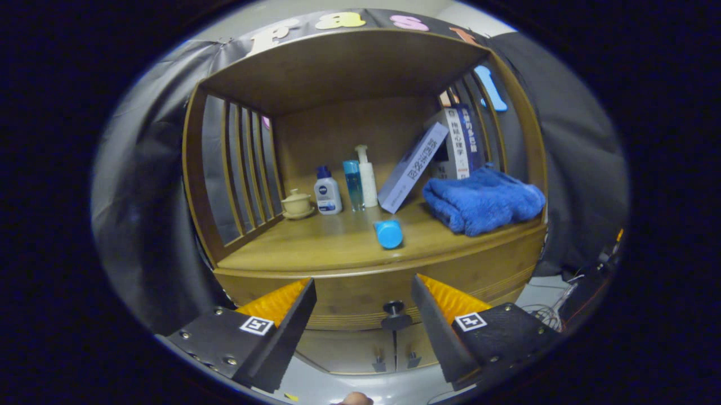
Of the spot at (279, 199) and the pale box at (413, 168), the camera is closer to the pale box at (413, 168).
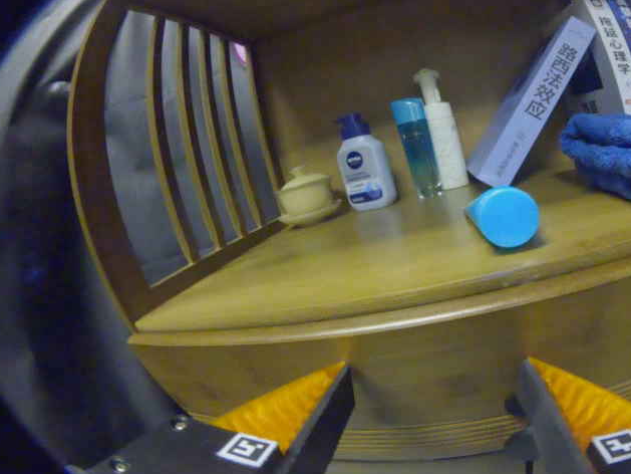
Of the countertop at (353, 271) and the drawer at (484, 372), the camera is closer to the drawer.
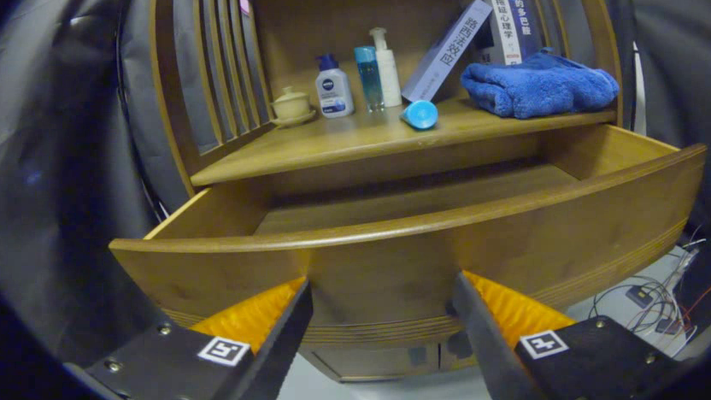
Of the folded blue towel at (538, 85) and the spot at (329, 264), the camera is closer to the spot at (329, 264).
